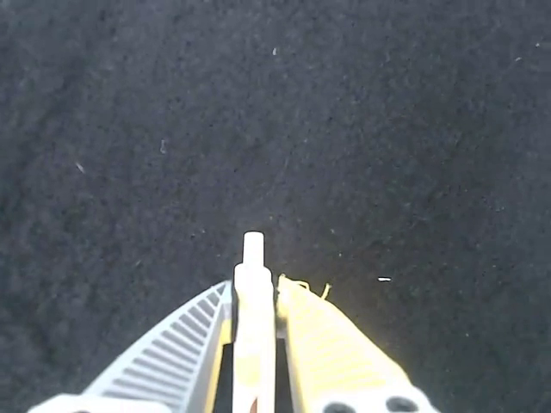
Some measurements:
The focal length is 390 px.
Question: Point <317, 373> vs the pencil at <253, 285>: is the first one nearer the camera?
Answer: Yes

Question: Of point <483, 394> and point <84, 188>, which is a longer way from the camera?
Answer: Point <483, 394>

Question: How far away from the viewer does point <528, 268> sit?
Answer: Approx. 14.0 centimeters

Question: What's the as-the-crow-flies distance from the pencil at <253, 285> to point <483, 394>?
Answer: Approx. 9.9 centimeters

